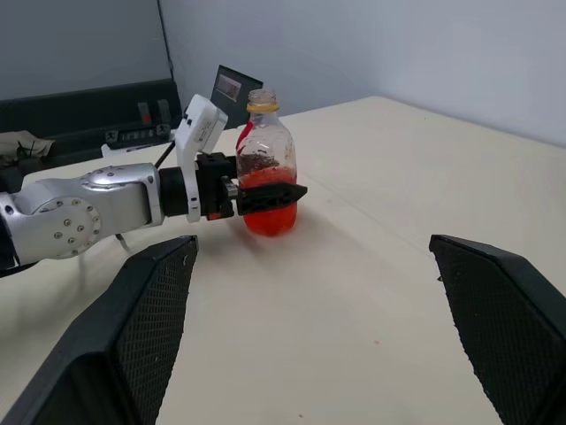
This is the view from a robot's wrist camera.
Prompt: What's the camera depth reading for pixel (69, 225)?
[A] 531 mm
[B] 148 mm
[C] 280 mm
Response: C

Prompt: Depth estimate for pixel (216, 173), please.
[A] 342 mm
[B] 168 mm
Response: A

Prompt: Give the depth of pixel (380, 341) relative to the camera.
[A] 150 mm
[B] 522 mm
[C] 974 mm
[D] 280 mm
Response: D

